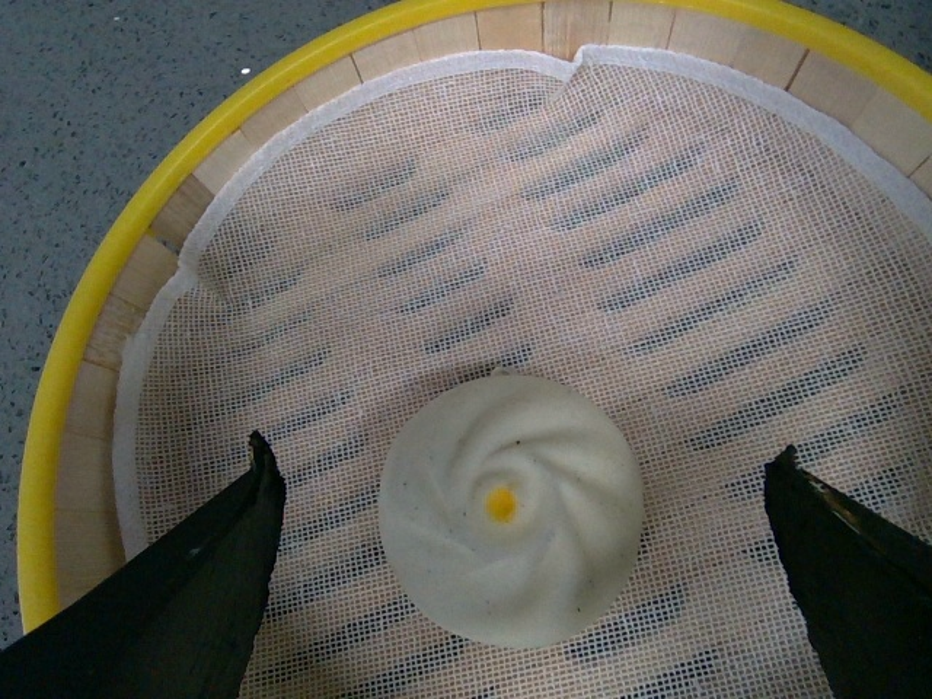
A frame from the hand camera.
Lining up the fingers on the yellow-rimmed wooden steamer basket located at 846,76 means moving them 7.7 cm to the right and 6.0 cm up.
For the fingertips to be even with the yellow-rimmed wooden steamer basket located at 846,76, the arm must advance 6.6 cm.
